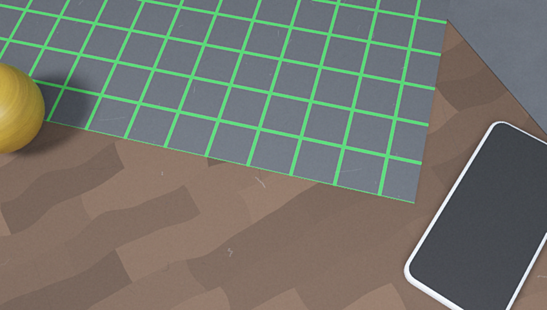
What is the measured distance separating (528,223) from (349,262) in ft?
0.42

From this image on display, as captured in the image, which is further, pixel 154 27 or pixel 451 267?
pixel 154 27

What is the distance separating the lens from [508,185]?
429mm

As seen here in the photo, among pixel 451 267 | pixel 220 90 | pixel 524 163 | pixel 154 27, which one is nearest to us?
pixel 451 267

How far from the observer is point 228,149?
462 mm

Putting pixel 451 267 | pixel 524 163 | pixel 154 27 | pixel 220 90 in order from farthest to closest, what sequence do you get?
1. pixel 154 27
2. pixel 220 90
3. pixel 524 163
4. pixel 451 267

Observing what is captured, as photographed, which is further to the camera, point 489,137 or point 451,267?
point 489,137

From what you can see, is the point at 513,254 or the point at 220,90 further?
the point at 220,90

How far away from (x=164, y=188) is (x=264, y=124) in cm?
9.3

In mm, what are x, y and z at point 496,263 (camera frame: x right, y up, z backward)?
(152, -74, -405)

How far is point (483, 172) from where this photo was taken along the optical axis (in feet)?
1.43

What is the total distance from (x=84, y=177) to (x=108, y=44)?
0.13 m

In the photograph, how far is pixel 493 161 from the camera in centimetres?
43.8

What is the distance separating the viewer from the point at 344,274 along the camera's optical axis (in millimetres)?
416

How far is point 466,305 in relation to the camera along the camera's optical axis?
394 millimetres

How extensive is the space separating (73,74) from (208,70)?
0.376ft

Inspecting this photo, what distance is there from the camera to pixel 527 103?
133.2 centimetres

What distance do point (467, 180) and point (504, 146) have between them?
0.135ft

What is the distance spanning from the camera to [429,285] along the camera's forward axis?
40.1 centimetres

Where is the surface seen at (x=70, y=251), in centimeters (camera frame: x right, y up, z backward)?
(-14.8, -7.1, -43.3)

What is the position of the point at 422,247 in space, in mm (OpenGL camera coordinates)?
(104, -64, -413)

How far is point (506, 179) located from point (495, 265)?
0.214 ft

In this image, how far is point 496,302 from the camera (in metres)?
0.39
